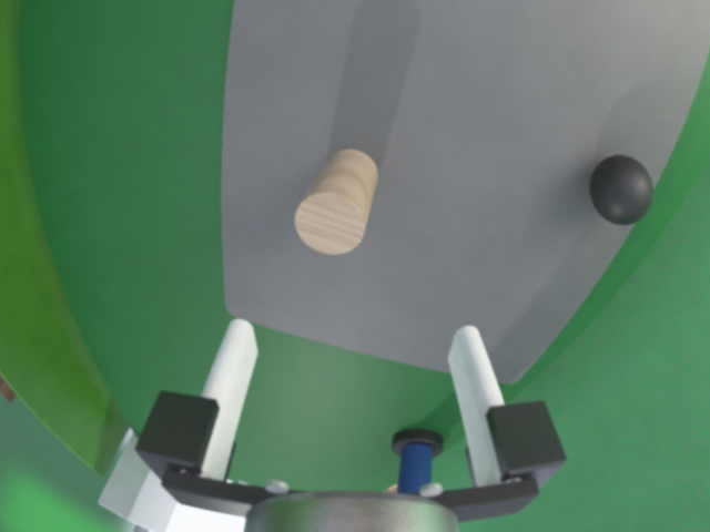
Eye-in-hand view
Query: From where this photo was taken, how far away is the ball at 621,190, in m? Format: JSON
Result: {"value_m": 0.197}
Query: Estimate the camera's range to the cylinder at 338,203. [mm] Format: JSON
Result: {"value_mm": 204}
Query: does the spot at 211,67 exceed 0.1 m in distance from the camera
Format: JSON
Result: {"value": true}
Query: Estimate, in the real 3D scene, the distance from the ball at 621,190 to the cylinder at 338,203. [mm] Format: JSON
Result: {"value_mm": 205}
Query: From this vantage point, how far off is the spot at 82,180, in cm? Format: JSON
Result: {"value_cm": 32.8}
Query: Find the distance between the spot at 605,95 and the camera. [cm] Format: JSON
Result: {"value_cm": 20.2}
